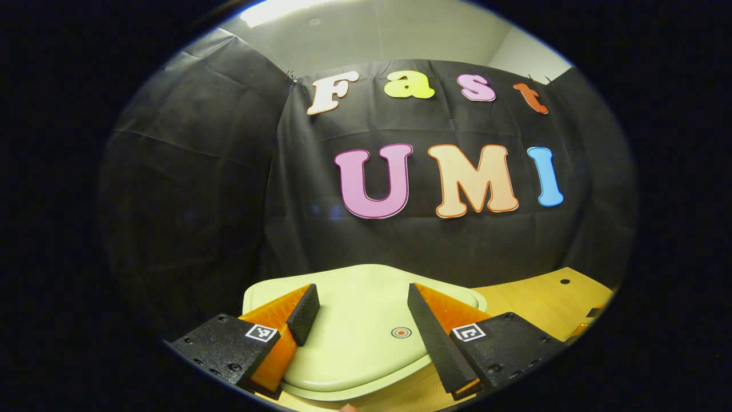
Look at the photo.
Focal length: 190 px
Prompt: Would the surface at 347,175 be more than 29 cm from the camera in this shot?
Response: yes

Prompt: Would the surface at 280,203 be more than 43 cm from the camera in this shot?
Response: yes

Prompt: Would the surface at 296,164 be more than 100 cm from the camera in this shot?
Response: no

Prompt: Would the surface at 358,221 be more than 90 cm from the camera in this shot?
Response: no

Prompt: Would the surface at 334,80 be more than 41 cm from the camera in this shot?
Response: yes

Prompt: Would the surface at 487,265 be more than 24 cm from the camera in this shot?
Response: yes

